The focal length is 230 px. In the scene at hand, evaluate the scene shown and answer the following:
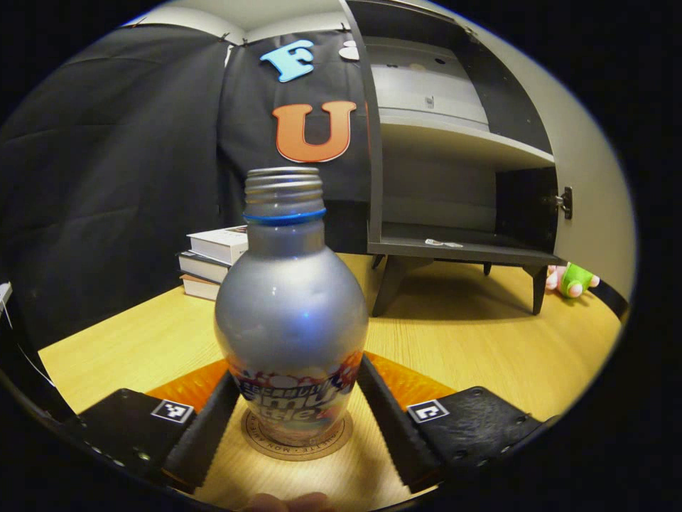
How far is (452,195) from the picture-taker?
1.631 ft

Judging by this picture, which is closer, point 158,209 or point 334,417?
point 334,417

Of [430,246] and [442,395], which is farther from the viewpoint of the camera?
[430,246]

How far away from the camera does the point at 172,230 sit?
61.2 cm

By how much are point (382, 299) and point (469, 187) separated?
401mm

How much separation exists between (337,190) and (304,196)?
26.03 inches

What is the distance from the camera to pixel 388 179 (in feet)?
1.66

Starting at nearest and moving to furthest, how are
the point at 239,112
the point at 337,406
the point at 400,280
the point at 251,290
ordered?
the point at 251,290, the point at 337,406, the point at 400,280, the point at 239,112

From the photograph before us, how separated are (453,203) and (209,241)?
1.776 ft

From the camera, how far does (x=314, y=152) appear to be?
69.4 cm

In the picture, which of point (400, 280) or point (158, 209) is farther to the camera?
point (158, 209)

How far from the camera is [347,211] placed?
0.71m

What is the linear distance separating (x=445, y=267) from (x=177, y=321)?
0.64m

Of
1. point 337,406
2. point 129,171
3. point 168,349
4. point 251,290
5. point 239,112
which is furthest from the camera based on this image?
point 239,112

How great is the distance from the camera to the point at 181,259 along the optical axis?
0.35 m

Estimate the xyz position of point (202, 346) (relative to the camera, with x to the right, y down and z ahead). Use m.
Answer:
(-0.171, 0.132, 0.227)

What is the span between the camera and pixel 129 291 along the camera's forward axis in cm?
48.1

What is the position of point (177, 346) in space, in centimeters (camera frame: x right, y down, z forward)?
(-20.5, 13.5, 21.4)

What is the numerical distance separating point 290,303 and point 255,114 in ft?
3.11

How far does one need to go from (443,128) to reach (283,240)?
303 millimetres

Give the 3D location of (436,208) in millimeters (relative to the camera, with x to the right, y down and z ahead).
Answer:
(237, -129, 512)

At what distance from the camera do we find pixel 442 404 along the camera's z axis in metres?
0.07

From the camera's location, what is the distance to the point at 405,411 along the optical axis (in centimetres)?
7.5
